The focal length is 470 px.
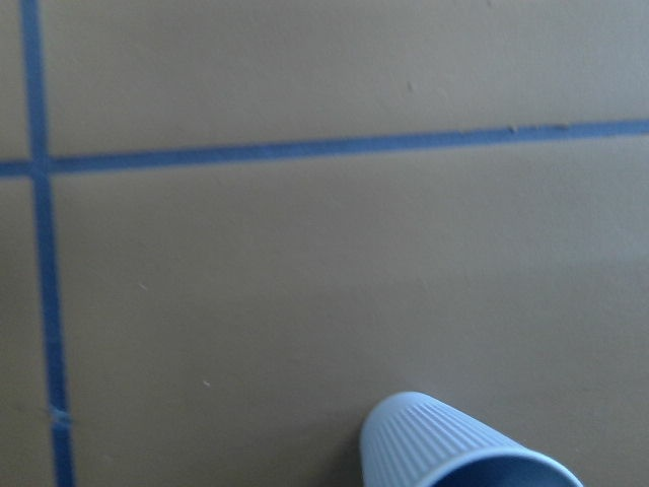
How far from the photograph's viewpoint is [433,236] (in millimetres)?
266

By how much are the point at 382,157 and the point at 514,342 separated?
0.428ft

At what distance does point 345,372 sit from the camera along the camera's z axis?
25.8cm

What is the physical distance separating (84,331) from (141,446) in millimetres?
66

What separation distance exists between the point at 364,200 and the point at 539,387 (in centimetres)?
14.9

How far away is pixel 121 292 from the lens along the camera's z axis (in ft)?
0.80

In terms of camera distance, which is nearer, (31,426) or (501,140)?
(31,426)

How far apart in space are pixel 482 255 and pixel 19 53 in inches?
10.50

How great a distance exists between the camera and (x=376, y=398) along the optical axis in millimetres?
260

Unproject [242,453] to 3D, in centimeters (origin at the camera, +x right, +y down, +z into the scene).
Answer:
(-4.3, 10.9, 25.0)

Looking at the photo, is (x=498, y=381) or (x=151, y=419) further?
(x=498, y=381)

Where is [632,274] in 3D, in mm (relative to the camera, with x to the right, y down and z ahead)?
(186, 17, 284)

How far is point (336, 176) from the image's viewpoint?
25.9 centimetres

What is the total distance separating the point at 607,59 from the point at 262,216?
0.744ft

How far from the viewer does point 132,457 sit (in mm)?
242

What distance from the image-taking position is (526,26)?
27.4 centimetres

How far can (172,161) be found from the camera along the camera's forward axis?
247 millimetres

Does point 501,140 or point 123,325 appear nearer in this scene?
point 123,325

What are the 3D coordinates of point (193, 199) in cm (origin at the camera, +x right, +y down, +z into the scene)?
(-6.9, -2.5, 24.8)

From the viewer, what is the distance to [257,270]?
25.2cm

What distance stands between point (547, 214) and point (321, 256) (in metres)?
0.14
